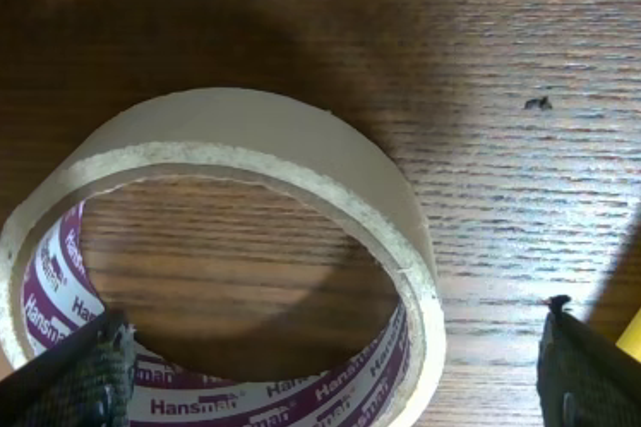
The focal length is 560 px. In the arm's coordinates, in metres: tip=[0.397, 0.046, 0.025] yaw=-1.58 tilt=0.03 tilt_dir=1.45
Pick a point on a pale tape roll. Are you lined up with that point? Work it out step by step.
Pale tape roll: pixel (237, 134)
Spot straight below the gripper: (342, 225)
Offset right in the image ~ -0.017 m
Offset up in the image ~ 0.032 m
Image right, in the arm's axes = (cos(yaw), sin(yaw)) = (cos(-1.58), sin(-1.58)) = (-0.009, -1.000)
Image up, in the arm's axes = (-sin(yaw), cos(yaw)) = (1.000, -0.009)
Move = offset right * image right + offset up * image up = -0.017 * (-0.009, -1.000) + 0.032 * (1.000, -0.009) = (0.032, 0.017) m
Goal = tip + move = (0.397, 0.046) + (0.032, 0.017) = (0.429, 0.063) m
Distance to move = sqrt(0.032**2 + 0.017**2) = 0.036 m
Lined up (within 0.02 m)? 0.036 >= 0.02, so no
